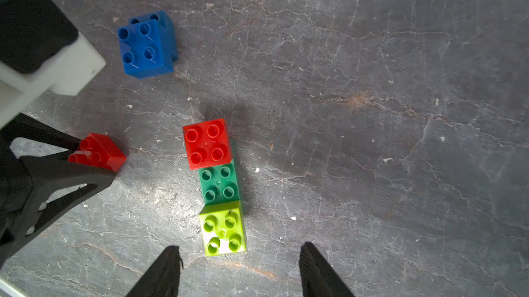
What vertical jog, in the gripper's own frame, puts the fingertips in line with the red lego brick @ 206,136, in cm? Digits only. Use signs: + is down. -2.6
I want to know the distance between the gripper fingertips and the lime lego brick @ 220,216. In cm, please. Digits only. 6.2
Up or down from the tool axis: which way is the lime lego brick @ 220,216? down
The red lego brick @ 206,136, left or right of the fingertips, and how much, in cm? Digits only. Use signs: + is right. -2.4
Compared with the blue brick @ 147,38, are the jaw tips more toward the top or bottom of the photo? bottom
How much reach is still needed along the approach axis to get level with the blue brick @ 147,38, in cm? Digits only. 10.3
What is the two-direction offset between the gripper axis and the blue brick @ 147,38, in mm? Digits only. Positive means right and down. (-67, -86)
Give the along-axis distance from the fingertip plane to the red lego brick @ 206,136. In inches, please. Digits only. 3.0
